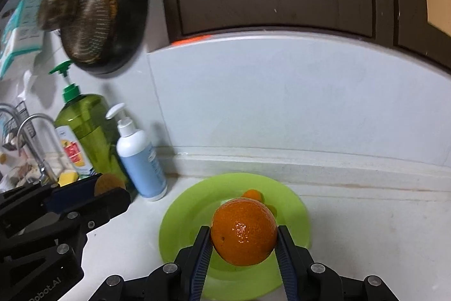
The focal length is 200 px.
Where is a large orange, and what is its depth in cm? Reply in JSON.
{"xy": [243, 231], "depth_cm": 9.9}
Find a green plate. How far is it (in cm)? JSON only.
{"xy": [227, 283], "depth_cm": 21.9}
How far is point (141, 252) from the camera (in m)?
0.267
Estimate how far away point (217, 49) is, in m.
0.236
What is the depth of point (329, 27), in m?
0.231
